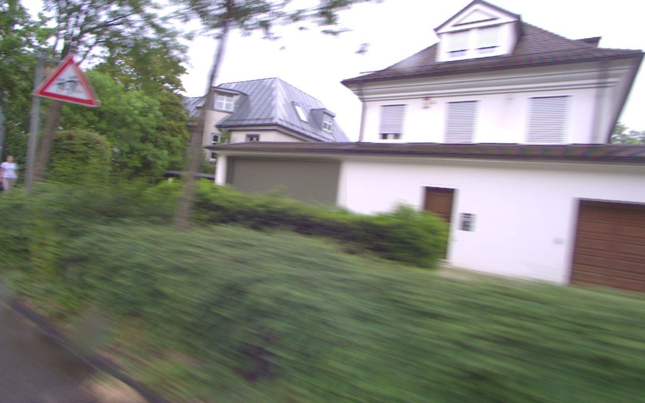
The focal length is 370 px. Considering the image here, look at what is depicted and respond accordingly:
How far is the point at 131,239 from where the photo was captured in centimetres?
427

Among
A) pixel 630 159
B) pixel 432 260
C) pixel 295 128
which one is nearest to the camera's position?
pixel 432 260

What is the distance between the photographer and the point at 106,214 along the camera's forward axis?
5.01 meters

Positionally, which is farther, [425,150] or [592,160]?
[425,150]

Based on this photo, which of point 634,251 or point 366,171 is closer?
point 634,251

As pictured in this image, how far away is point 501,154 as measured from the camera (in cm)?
1088

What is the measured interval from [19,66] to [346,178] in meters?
10.8

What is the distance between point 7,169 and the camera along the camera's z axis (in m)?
12.9

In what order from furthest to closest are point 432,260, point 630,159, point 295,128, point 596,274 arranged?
point 295,128 → point 596,274 → point 630,159 → point 432,260

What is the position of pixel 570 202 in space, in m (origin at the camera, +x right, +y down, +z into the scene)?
(6.47, 0.02, 10.02)

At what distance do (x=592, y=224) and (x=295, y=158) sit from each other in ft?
32.1

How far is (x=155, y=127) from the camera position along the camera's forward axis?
66.5 ft

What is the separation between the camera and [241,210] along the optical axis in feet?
25.7

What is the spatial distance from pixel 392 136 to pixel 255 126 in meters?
10.4

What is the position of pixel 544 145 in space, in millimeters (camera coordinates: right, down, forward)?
(6830, -1666, 11802)

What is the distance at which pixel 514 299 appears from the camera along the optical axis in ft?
23.8

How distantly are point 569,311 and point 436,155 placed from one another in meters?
5.72

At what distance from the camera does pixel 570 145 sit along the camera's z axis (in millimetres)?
11364

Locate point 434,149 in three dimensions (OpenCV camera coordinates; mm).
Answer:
(3716, -1646, 12601)

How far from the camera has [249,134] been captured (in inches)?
901

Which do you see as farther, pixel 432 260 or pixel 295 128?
pixel 295 128

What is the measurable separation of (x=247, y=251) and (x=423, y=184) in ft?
30.5

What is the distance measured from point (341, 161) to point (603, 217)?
309 inches
